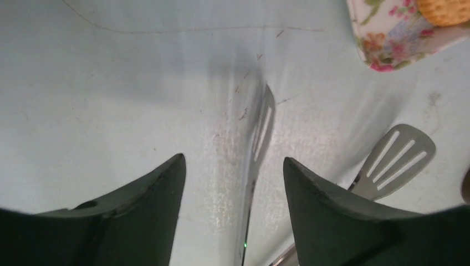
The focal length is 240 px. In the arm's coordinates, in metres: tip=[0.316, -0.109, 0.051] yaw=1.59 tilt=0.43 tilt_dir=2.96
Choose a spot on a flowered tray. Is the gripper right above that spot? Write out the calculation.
Flowered tray: at (397, 37)
Going straight down, the gripper lands at: (228, 132)
Offset right in the image ≈ 0.113 m
Offset up in the image ≈ 0.070 m
Image right, in the arm's axes = (cos(yaw), sin(yaw)) = (cos(1.59), sin(1.59)) = (-0.019, 1.000)
Image up, in the arm's axes = (-sin(yaw), cos(yaw)) = (-1.000, -0.019)
Move = offset right * image right + offset up * image up = 0.113 * (-0.019, 1.000) + 0.070 * (-1.000, -0.019) = (-0.072, 0.112) m
New position = tip + move = (0.316, -0.109) + (-0.072, 0.112) = (0.244, 0.003) m
Distance to move = sqrt((-0.072)^2 + 0.112^2) = 0.133 m
Lined up (within 0.02 m)? 0.133 >= 0.02, so no
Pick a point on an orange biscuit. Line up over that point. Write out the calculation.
Orange biscuit: at (444, 12)
Going straight down, the gripper lands at: (228, 132)
Offset right in the image ≈ 0.133 m
Offset up in the image ≈ 0.084 m
Image right, in the arm's axes = (cos(yaw), sin(yaw)) = (cos(1.59), sin(1.59)) = (-0.019, 1.000)
Image up, in the arm's axes = (-sin(yaw), cos(yaw)) = (-1.000, -0.019)
Move = offset right * image right + offset up * image up = 0.133 * (-0.019, 1.000) + 0.084 * (-1.000, -0.019) = (-0.087, 0.131) m
New position = tip + move = (0.316, -0.109) + (-0.087, 0.131) = (0.229, 0.022) m
Distance to move = sqrt((-0.087)^2 + 0.131^2) = 0.157 m
Already lined up (within 0.02 m)? 0.157 >= 0.02, so no
